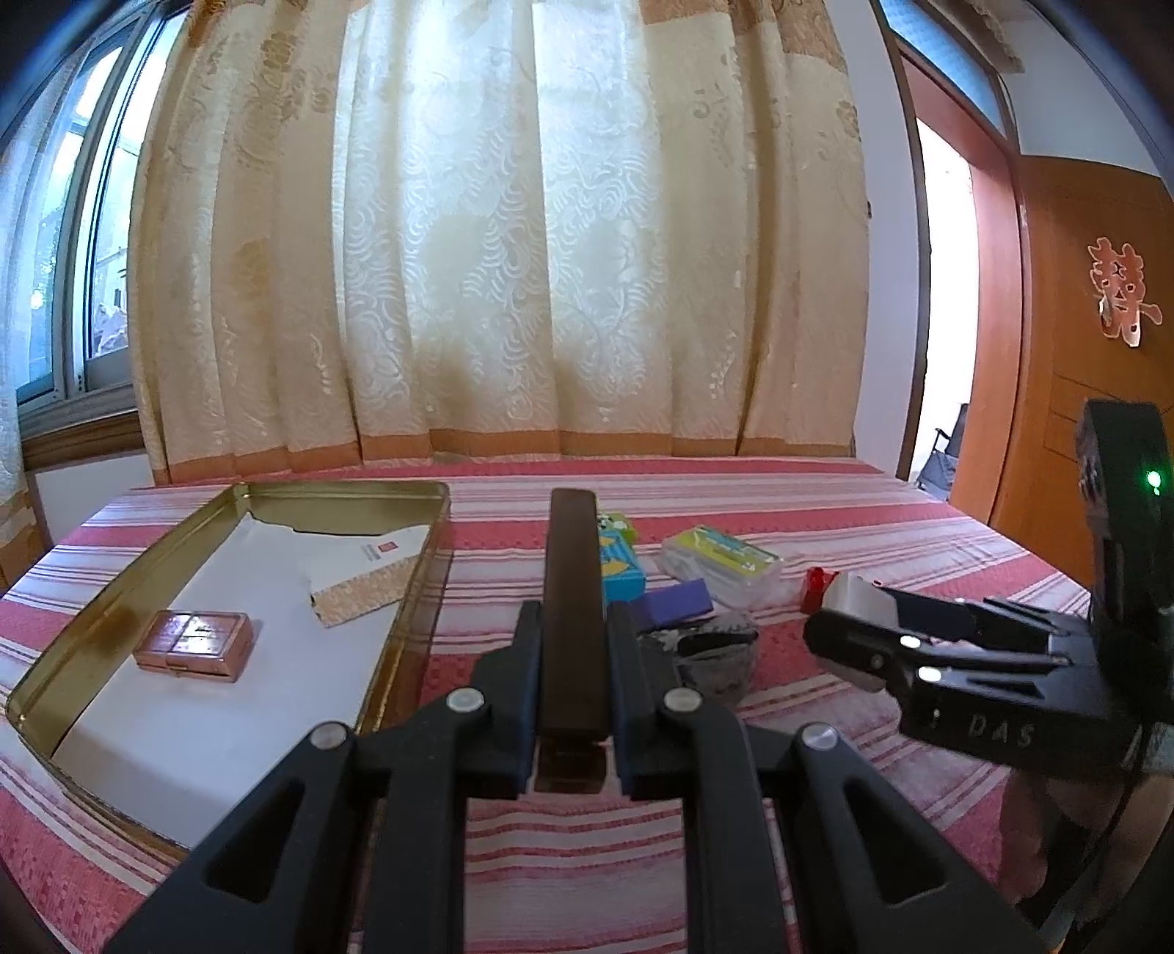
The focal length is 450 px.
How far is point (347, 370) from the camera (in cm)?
46.1
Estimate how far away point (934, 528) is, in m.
0.410
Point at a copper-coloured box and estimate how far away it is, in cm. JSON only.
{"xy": [205, 634], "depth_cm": 17.4}
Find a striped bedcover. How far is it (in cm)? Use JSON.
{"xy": [564, 872], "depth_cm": 11.8}
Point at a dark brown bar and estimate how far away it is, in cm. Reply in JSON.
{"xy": [577, 693], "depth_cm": 9.3}
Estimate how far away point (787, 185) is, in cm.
44.6
